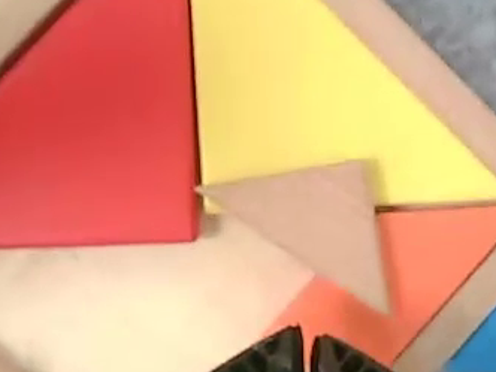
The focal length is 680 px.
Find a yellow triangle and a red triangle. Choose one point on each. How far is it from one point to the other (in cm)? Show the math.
Yellow triangle: pixel (301, 79), depth ≈ 14.3 cm
Red triangle: pixel (75, 138), depth ≈ 13.7 cm
Offset across the image ≈ 4.7 cm
Depth offset = 14.3 - 13.7 = 0.6 cm
Total distance = sqrt(offset across the image^2 + depth offset^2) = sqrt(4.7^2 + 0.6^2) = 4.7 cm
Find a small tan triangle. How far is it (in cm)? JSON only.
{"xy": [317, 220], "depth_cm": 14.6}
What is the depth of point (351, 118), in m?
0.15
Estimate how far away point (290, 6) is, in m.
0.14
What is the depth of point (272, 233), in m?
0.14
